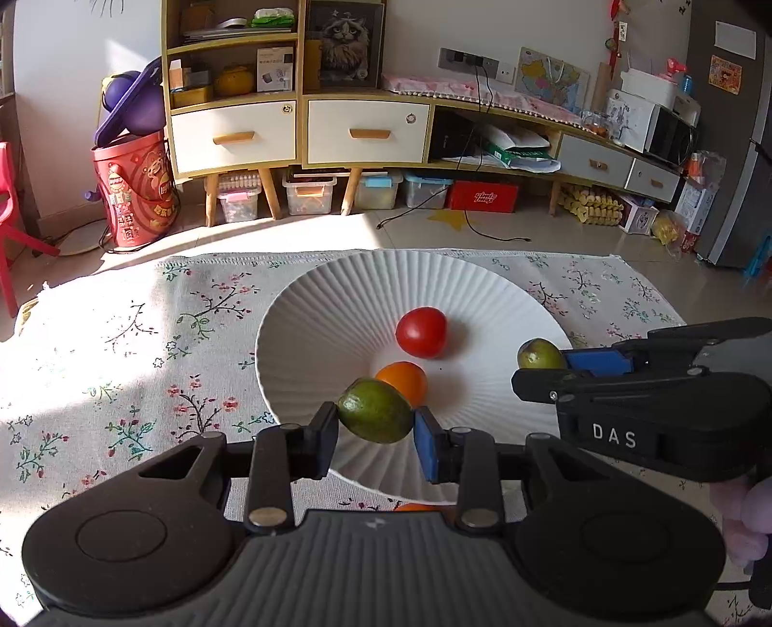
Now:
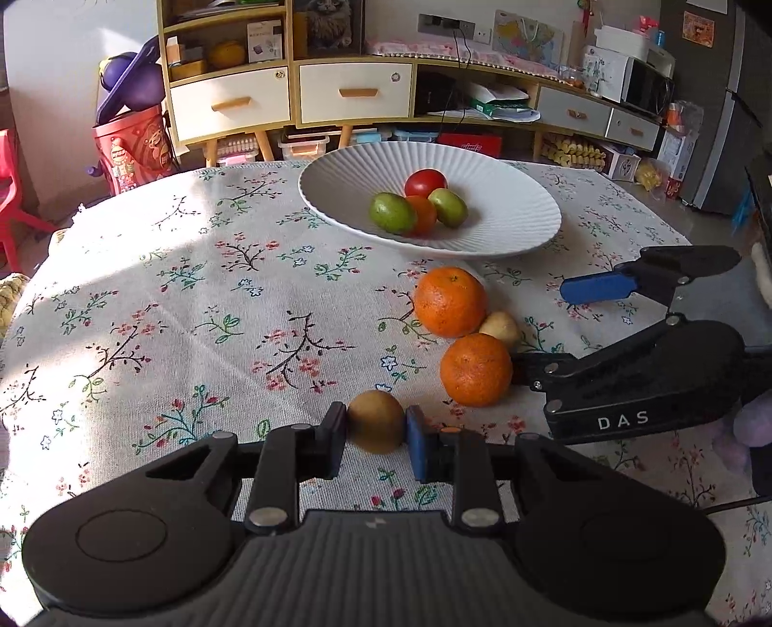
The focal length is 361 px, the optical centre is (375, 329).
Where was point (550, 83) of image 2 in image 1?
[573, 130]
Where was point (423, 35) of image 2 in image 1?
[443, 72]
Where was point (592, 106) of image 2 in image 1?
[614, 156]
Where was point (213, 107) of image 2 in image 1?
[214, 140]
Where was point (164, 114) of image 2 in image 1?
[166, 140]
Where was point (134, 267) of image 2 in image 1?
[85, 406]
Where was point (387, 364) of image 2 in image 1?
hidden
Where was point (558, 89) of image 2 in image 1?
[580, 138]
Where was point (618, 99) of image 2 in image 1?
[641, 149]
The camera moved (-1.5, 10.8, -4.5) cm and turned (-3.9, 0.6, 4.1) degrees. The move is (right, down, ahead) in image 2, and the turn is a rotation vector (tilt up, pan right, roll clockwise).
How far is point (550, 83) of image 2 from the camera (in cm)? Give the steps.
Match in image 1: (573, 130)
Lens distortion: too large to triangulate
Estimated depth ~ 105.2 cm
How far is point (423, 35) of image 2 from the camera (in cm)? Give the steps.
Match in image 1: (443, 72)
Lens distortion: too large to triangulate
Estimated depth ~ 105.5 cm
